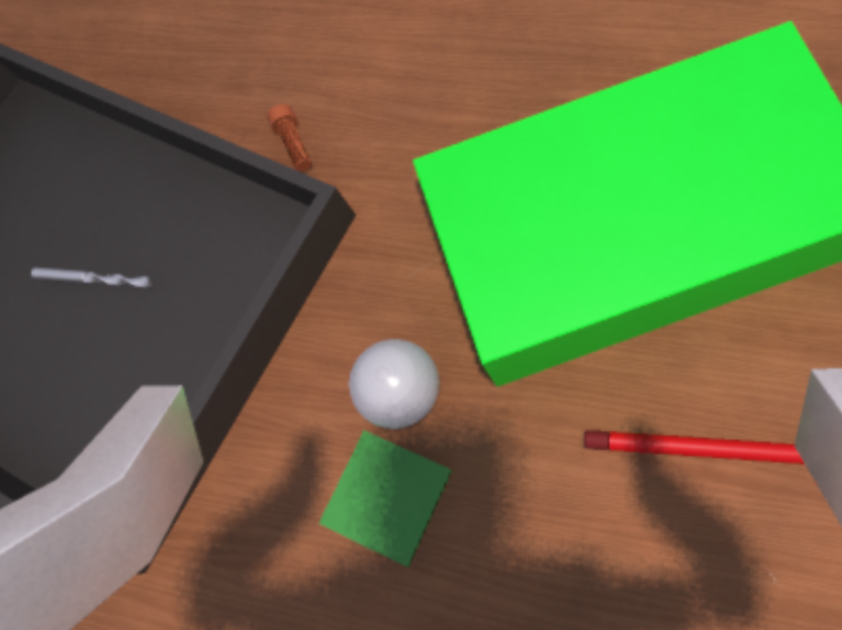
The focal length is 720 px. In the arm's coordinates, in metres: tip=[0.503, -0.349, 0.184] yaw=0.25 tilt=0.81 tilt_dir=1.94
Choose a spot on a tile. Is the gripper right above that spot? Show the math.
Tile: at (386, 499)
Going straight down, the gripper lands at: (562, 496)
Error right in the picture: about -0.084 m
Error up in the picture: about 0.001 m
Picture right, in the arm's axes = (cos(yaw), sin(yaw)) = (cos(0.25), sin(0.25)) = (0.969, 0.247)
Picture up, in the arm's axes = (-sin(yaw), cos(yaw)) = (-0.247, 0.969)
Move = error right * picture right + error up * picture up = -0.084 * (0.969, 0.247) + 0.001 * (-0.247, 0.969) = (-0.082, -0.020) m
Target = tip + move = (0.503, -0.349) + (-0.082, -0.020) = (0.421, -0.369) m
Length of the move = sqrt((-0.082)^2 + (-0.020)^2) = 0.084 m
Lined up (within 0.02 m)? 0.084 >= 0.02, so no
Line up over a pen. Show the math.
Pen: at (692, 446)
Going straight down, the gripper lands at: (562, 496)
Error right in the picture: about 0.062 m
Error up in the picture: about 0.019 m
Picture right, in the arm's axes = (cos(yaw), sin(yaw)) = (cos(0.25), sin(0.25)) = (0.969, 0.247)
Picture up, in the arm's axes = (-sin(yaw), cos(yaw)) = (-0.247, 0.969)
Move = error right * picture right + error up * picture up = 0.062 * (0.969, 0.247) + 0.019 * (-0.247, 0.969) = (0.055, 0.034) m
Target = tip + move = (0.503, -0.349) + (0.055, 0.034) = (0.558, -0.315) m
Length of the move = sqrt(0.055^2 + 0.034^2) = 0.065 m
Lined up before moving (within 0.02 m)? 0.065 >= 0.02, so no
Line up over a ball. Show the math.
Ball: at (394, 384)
Going straight down, the gripper lands at: (562, 496)
Error right in the picture: about -0.071 m
Error up in the picture: about 0.049 m
Picture right, in the arm's axes = (cos(yaw), sin(yaw)) = (cos(0.25), sin(0.25)) = (0.969, 0.247)
Picture up, in the arm's axes = (-sin(yaw), cos(yaw)) = (-0.247, 0.969)
Move = error right * picture right + error up * picture up = -0.071 * (0.969, 0.247) + 0.049 * (-0.247, 0.969) = (-0.081, 0.030) m
Target = tip + move = (0.503, -0.349) + (-0.081, 0.030) = (0.422, -0.319) m
Length of the move = sqrt((-0.081)^2 + 0.030^2) = 0.086 m
Lined up before moving (within 0.02 m)? 0.086 >= 0.02, so no
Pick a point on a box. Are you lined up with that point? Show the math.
Box: at (652, 201)
Going straight down, the gripper lands at: (562, 496)
Error right in the picture: about 0.049 m
Error up in the picture: about 0.125 m
Picture right, in the arm's axes = (cos(yaw), sin(yaw)) = (cos(0.25), sin(0.25)) = (0.969, 0.247)
Picture up, in the arm's axes = (-sin(yaw), cos(yaw)) = (-0.247, 0.969)
Move = error right * picture right + error up * picture up = 0.049 * (0.969, 0.247) + 0.125 * (-0.247, 0.969) = (0.017, 0.133) m
Target = tip + move = (0.503, -0.349) + (0.017, 0.133) = (0.520, -0.216) m
Length of the move = sqrt(0.017^2 + 0.133^2) = 0.134 m
Lined up (within 0.02 m)? 0.134 >= 0.02, so no
